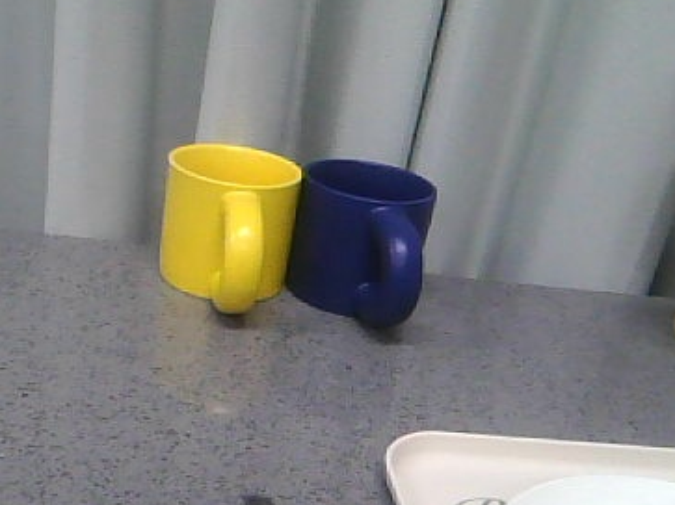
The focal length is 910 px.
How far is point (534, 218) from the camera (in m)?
0.68
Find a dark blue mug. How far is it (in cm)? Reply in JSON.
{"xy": [361, 221], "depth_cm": 56.8}
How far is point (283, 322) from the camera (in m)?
0.58
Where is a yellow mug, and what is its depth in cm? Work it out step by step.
Location: (229, 194)
Edge pixels: (164, 221), (290, 235)
Span in pixels = √((290 - 164)² + (235 - 221)²) = 127 px
Physical span ≈ 8.3 cm
Depth = focal length × physical span / span in pixels = 910 × 8.3 / 127 = 59.5 cm
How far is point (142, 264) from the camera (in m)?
0.64
